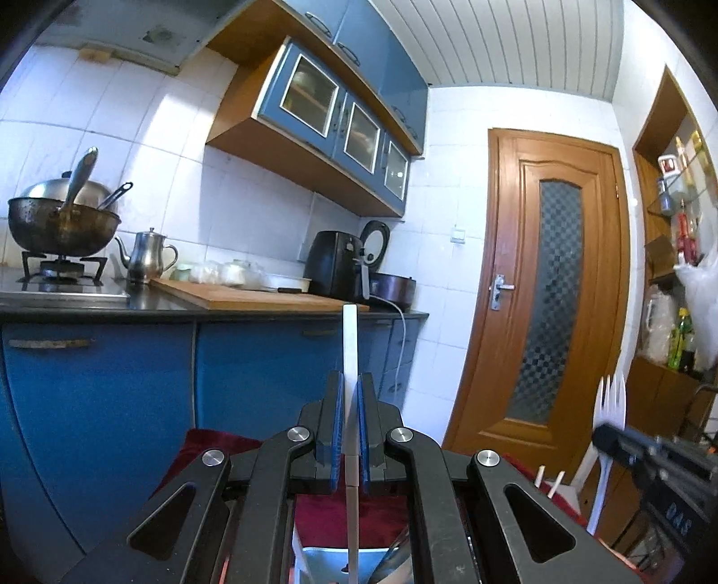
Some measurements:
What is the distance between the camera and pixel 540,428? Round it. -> I'd estimate 111 centimeters.
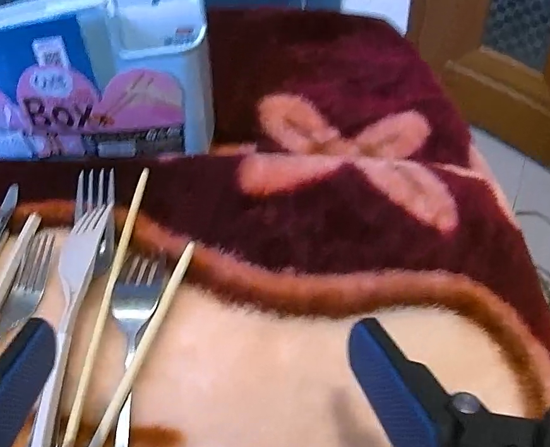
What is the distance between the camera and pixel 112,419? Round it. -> I'd estimate 14 centimeters.
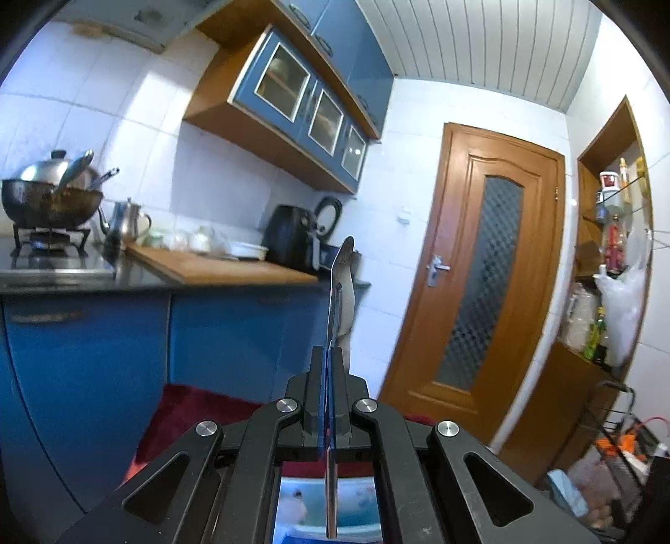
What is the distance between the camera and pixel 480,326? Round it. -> I'd estimate 129 centimeters.
